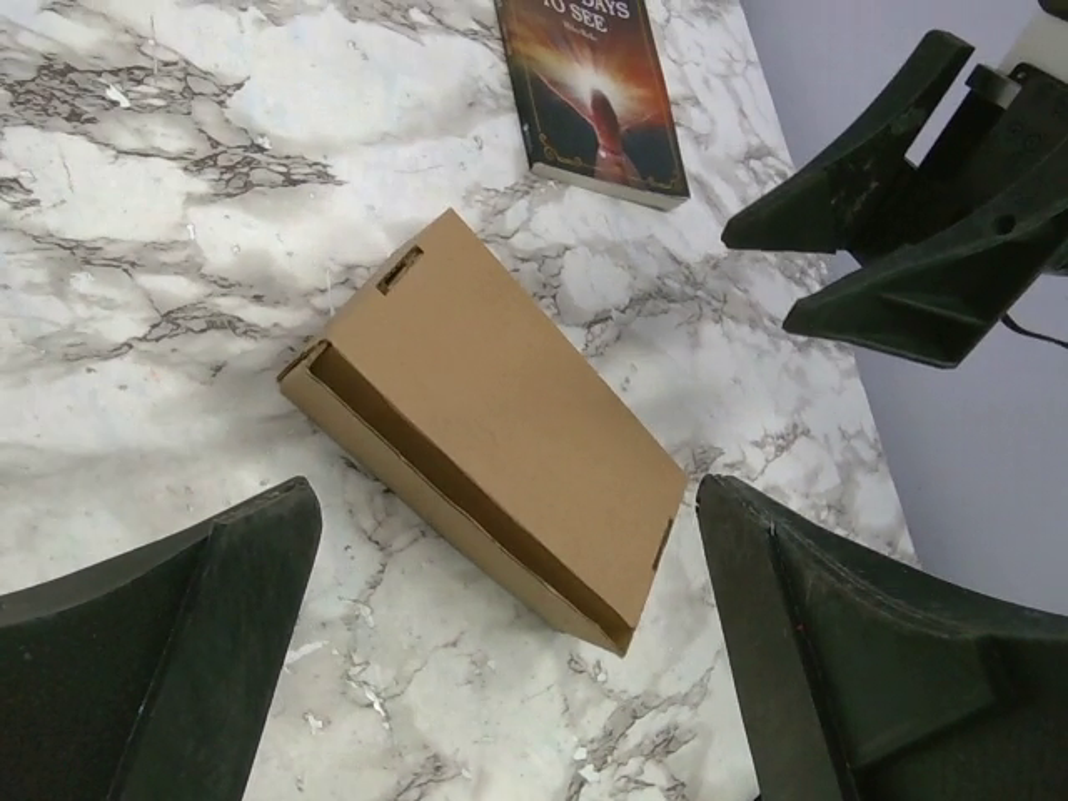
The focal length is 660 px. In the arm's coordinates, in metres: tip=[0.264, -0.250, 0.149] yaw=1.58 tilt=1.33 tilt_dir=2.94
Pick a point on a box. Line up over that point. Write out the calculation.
Box: pixel (443, 379)
Where the gripper would land: (285, 562)
Offset right in the picture ≈ 0.033 m
Offset up in the picture ≈ 0.066 m
Picture right, in the arm's axes = (cos(yaw), sin(yaw)) = (cos(1.58), sin(1.58)) = (-0.009, 1.000)
Picture up, in the arm's axes = (-sin(yaw), cos(yaw)) = (-1.000, -0.009)
Move = offset right × picture right + offset up × picture up = 0.033 × (-0.009, 1.000) + 0.066 × (-1.000, -0.009) = (-0.066, 0.032) m
New position = tip + move = (0.264, -0.250) + (-0.066, 0.032) = (0.198, -0.218) m
Length of the move = √((-0.066)² + 0.032²) = 0.073 m
Already lined up (within 0.02 m)? 0.073 ≥ 0.02, so no
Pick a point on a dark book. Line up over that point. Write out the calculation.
Dark book: pixel (584, 65)
Where the gripper would land: (285, 562)
Offset right in the picture ≈ 0.154 m
Offset up in the picture ≈ 0.356 m
Picture right, in the arm's axes = (cos(yaw), sin(yaw)) = (cos(1.58), sin(1.58)) = (-0.009, 1.000)
Picture up, in the arm's axes = (-sin(yaw), cos(yaw)) = (-1.000, -0.009)
Move = offset right × picture right + offset up × picture up = 0.154 × (-0.009, 1.000) + 0.356 × (-1.000, -0.009) = (-0.357, 0.151) m
New position = tip + move = (0.264, -0.250) + (-0.357, 0.151) = (-0.093, -0.099) m
Length of the move = √((-0.357)² + 0.151²) = 0.388 m
Already lined up (within 0.02 m)? 0.388 ≥ 0.02, so no
